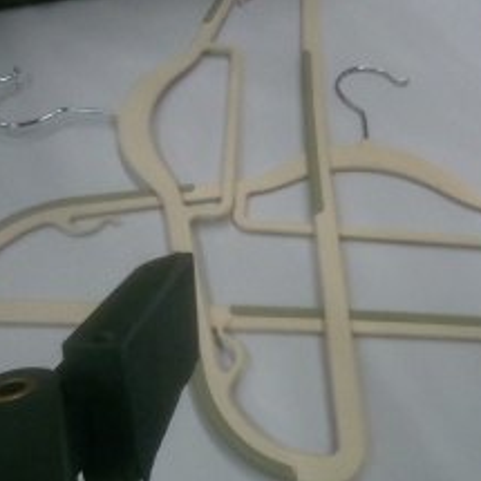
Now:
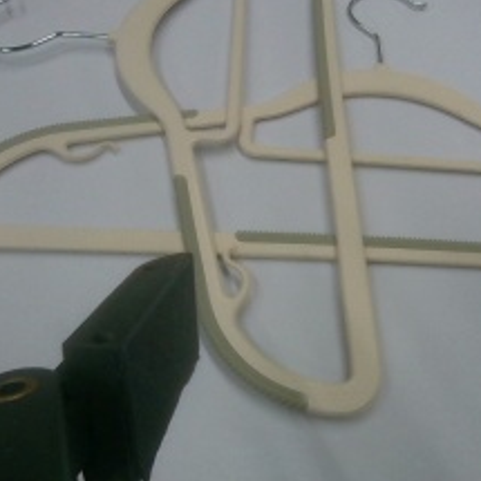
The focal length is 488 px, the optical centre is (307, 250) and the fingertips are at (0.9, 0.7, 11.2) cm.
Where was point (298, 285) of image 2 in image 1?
[288, 357]
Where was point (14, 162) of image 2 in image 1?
[19, 235]
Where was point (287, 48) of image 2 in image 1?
[279, 122]
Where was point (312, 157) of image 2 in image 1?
[302, 231]
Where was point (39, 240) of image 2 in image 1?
[42, 314]
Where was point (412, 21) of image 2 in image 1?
[395, 96]
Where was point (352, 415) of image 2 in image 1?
out of view
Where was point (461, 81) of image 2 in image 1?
[441, 156]
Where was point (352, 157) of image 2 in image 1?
[339, 231]
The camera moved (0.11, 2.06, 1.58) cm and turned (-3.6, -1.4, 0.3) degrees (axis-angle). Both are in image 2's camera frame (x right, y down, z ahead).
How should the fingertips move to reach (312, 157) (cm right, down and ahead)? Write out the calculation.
Match in image 1: (302, 231)
Lens distortion: small
With the camera's turn undone = (302, 231) rotated by (3.6, 1.4, -0.3) degrees = (314, 200)
Disparity in y = 200 − 157 = 43 px
Pixels from centre = 200 − 250 = -50 px
Depth = (focal length × move down − pixels from centre × move ahead) / disparity = (488 × 2.06 − (-50) × 1.58) / 43 = (1005.28 − (-79)) / 43 = 1084.28 / 43 = 25.2 cm
Right of the camera = (x − centre x) × depth / focal length = (312 − 307) × 25.2 / 488 = 0.3 cm
Down from the camera = (y − centre y) × depth / focal length = (157 − 250) × 25.2 / 488 = -4.8 cm
Offset = (right, down, depth) − fingertips = (0.3, -4.8, 25.2) − (0.9, 0.7, 11.2) = (-0.6, -5.5, 14.0) cm
Would the fingertips close on that exact spot? no
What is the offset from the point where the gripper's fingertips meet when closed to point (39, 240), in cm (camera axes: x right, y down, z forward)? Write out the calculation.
Match in image 1: (42, 314)
Lens distortion: small
With the camera's turn undone = (42, 314) rotated by (3.6, 1.4, -0.3) degrees = (59, 284)
Disparity in y = 284 − 240 = 44 px
Pixels from centre = 284 − 250 = 34 px
Depth = (focal length × move down − pixels from centre × move ahead) / disparity = (488 × 2.06 − 34 × 1.58) / 44 = (1005.28 − 53.72) / 44 = 951.56 / 44 = 21.6 cm
Right of the camera = (x − centre x) × depth / focal length = (39 − 307) × 21.6 / 488 = -11.9 cm
Down from the camera = (y − centre y) × depth / focal length = (240 − 250) × 21.6 / 488 = -0.4 cm
Offset = (right, down, depth) − fingertips = (-11.9, -0.4, 21.6) − (0.9, 0.7, 11.2) = (-12.8, -1.1, 10.4) cm
Would the fingertips close on that exact spot? no
